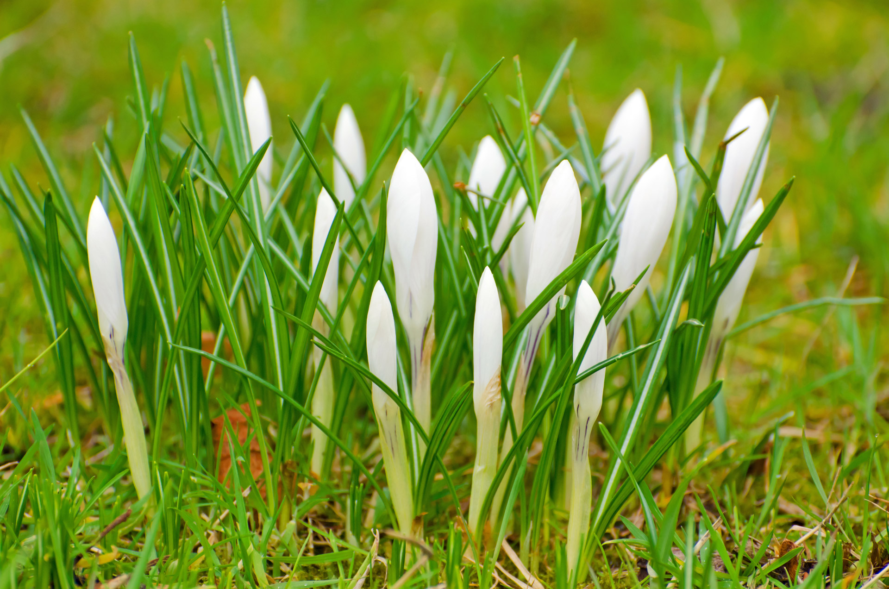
1. How long is the flower stem at (485, 450), measured along its longest visible side? Answer in mm.
Approximately 44 mm
2. Before I do anything, I need to know how wide the white petal at (412, 242) is. Answer in mm.
Approximately 12 mm
3. Which would measure longer end to end, the white petal at (412, 242) or the white crocus flower at (541, 272)?
The white crocus flower
4. How far does the closed flower bud at (115, 339) sit from the white petal at (412, 242)? Answer in mm.
Approximately 89 mm
5. Need depth of the flower stem at (485, 450) from the camera. Answer in mm.
Approximately 255 mm
6. Report the depth value at the closed flower bud at (115, 339). Answer in mm.
Approximately 261 mm
